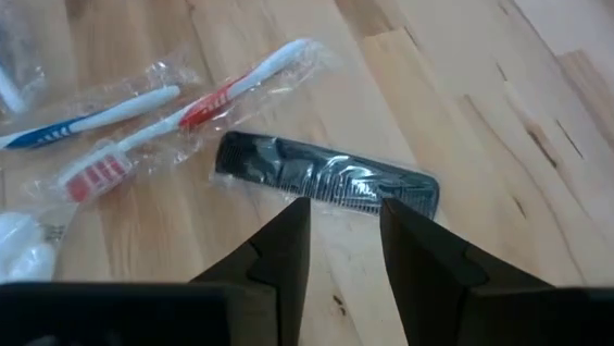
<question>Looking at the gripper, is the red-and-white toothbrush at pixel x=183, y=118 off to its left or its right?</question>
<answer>Left</answer>
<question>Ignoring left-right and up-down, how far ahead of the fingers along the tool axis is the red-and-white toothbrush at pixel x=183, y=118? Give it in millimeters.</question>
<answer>105 mm</answer>
